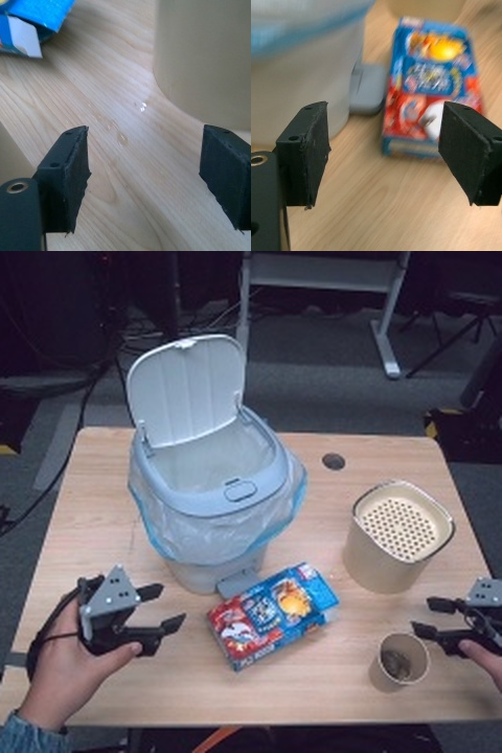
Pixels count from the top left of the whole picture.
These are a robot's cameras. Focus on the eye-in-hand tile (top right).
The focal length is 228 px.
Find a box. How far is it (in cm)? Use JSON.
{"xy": [432, 87], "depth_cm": 22.6}
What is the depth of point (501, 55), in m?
0.339
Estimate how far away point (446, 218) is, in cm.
19.7
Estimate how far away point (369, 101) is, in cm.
23.4
